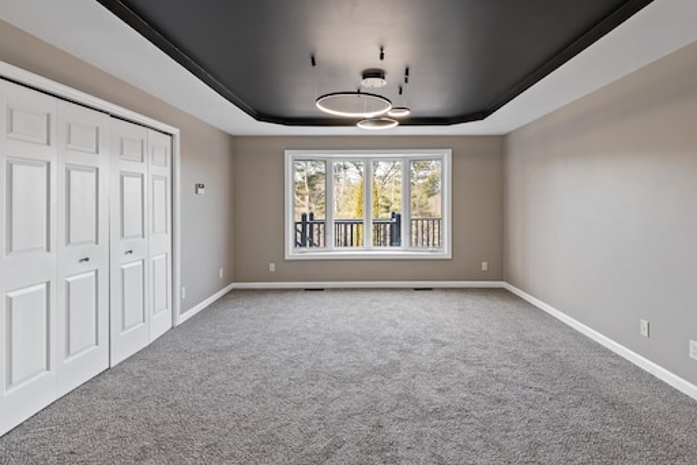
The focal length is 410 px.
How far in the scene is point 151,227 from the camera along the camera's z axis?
4068 mm

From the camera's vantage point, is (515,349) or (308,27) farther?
(515,349)

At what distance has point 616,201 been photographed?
354 cm

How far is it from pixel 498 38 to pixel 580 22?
0.53 m

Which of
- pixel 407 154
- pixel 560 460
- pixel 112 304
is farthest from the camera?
pixel 407 154

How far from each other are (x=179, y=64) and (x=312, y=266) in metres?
3.78

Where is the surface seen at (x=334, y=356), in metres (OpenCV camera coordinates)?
(-0.12, 1.06, 3.61)

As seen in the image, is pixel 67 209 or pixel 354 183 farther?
pixel 354 183

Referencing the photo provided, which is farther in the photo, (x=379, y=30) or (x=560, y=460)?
(x=379, y=30)

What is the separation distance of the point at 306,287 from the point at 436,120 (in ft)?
10.1

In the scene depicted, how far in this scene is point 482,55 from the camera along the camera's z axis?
323cm

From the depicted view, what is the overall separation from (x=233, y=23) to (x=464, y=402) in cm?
292

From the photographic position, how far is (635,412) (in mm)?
2556

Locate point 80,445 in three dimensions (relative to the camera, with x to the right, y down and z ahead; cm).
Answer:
(-145, 115, 236)

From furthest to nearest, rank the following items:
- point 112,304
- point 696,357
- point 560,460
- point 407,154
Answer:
point 407,154
point 112,304
point 696,357
point 560,460

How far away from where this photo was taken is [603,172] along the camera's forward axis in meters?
3.70

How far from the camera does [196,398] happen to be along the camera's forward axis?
2.88 m

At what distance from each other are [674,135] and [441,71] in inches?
72.9

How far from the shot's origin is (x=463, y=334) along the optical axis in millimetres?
4129

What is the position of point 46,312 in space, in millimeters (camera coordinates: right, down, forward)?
(-1961, 517, 2798)

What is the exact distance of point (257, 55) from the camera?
10.8ft

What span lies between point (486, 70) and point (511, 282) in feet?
11.4

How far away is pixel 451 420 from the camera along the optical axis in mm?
2513
